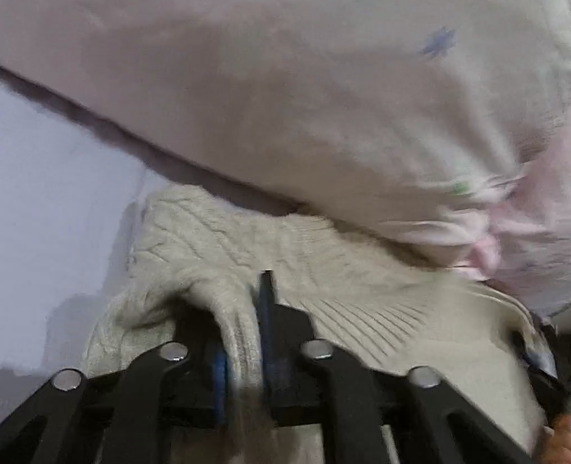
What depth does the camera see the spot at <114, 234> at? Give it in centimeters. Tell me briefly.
About 13.0 cm.
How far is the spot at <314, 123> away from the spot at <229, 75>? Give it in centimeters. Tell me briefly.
4.7 cm
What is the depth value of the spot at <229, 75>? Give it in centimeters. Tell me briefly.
Roughly 13.3 cm from the viewpoint.
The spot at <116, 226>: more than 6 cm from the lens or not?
Yes
